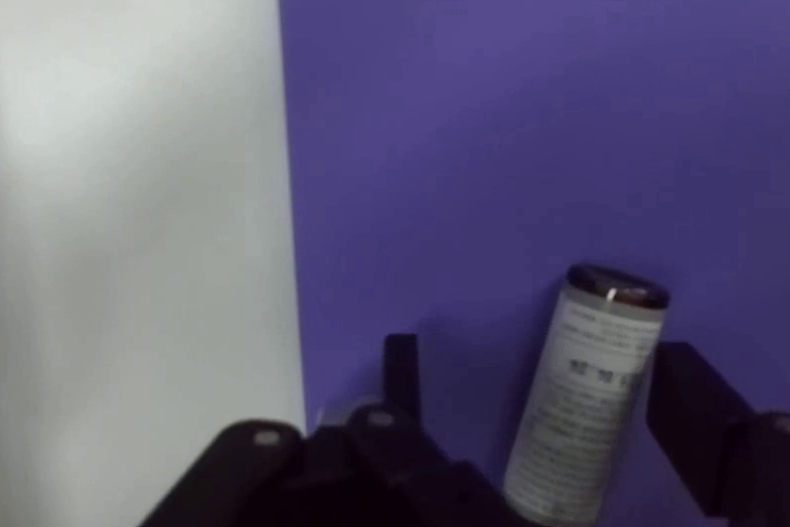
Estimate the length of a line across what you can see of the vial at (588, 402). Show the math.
True size ~ 2.6 cm
Edges: (531, 385), (633, 416)
Size in pixels = sqrt((633 - 531)**2 + (416 - 385)**2) = 107 px
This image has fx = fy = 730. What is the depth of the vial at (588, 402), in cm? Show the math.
Distance = focal length * true size / size in pixels = 730 * 2.6 / 107 = 17.7 cm
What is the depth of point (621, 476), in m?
0.199
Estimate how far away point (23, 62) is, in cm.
16.7
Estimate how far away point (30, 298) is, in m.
0.181
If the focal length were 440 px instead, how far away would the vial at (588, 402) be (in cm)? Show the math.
Distance = focal length * true size / size in pixels = 440 * 2.6 / 107 = 10.7 cm
